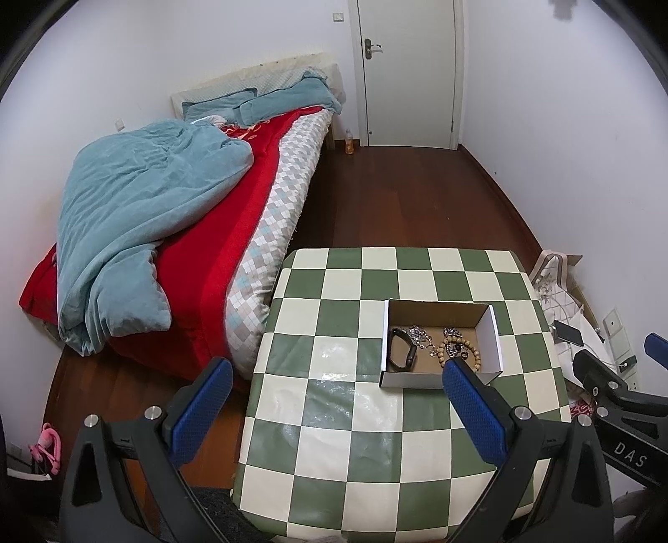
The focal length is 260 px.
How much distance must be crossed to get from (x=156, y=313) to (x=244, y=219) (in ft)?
1.11

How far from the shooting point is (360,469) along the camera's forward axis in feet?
0.97

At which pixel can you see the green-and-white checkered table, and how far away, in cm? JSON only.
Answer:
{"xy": [334, 439], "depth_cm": 32.9}

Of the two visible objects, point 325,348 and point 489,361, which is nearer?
point 489,361

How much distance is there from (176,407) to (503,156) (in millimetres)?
1935

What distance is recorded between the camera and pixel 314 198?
159.6 centimetres

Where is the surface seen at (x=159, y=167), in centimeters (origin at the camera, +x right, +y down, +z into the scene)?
(-63.8, -41.9, 69.1)

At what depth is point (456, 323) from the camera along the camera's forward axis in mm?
418

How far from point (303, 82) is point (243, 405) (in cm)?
219.4

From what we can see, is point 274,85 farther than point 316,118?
Yes

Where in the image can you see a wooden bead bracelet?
(461,347)

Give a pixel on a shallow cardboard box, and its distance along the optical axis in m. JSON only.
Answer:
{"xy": [495, 334], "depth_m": 0.334}

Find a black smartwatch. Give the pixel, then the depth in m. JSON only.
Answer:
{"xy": [403, 351], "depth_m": 0.411}

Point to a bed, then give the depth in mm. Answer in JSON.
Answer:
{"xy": [188, 217], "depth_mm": 598}

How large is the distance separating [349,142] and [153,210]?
6.352 ft

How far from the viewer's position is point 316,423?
347 mm

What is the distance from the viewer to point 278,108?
1.50 metres

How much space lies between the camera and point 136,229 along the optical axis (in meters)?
0.47

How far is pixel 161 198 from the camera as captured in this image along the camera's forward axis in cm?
56.7

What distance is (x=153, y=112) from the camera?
1.60 metres

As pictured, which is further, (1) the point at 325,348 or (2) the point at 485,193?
(2) the point at 485,193

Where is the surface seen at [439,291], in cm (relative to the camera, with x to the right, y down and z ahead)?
(20.8, 1.6, 48.6)
